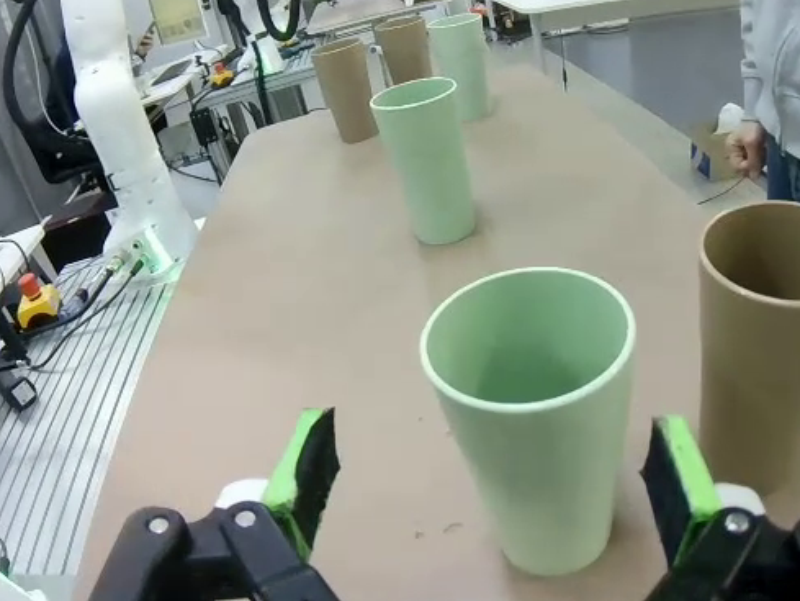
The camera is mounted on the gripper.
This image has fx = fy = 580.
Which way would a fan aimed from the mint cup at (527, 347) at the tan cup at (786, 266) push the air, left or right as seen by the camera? Right
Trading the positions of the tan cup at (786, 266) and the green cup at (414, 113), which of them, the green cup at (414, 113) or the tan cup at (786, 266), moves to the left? The tan cup
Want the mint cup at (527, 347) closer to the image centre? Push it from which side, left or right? Right
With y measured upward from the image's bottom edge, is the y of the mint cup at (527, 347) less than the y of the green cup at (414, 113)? Yes
